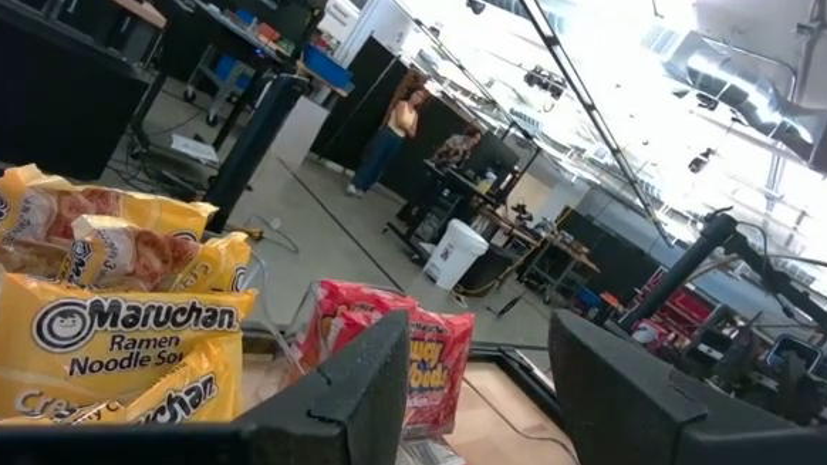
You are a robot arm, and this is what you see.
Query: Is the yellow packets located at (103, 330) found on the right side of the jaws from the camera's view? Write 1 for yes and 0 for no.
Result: 0
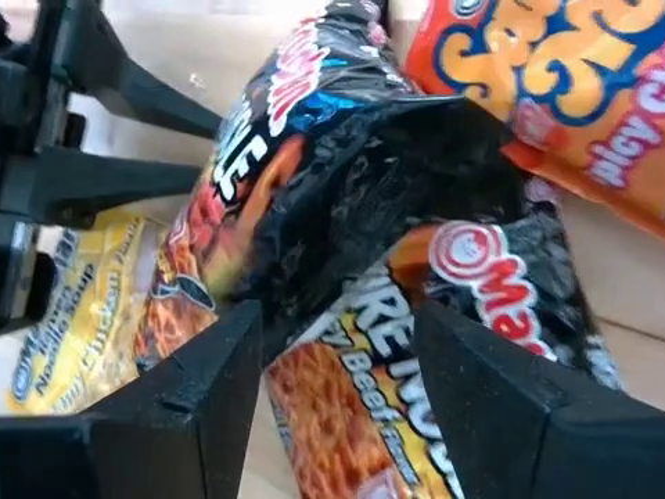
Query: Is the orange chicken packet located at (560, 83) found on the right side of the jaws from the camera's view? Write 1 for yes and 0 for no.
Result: 1
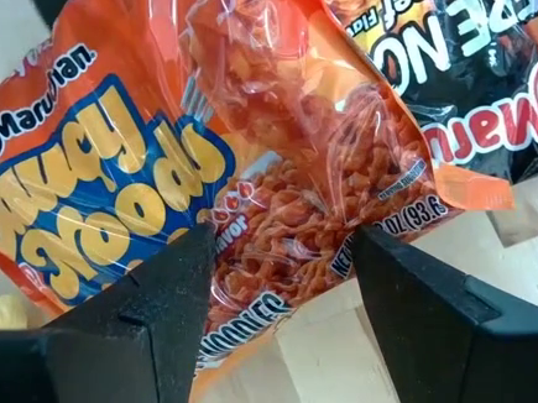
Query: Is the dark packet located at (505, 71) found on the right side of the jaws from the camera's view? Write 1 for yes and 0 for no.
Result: 1
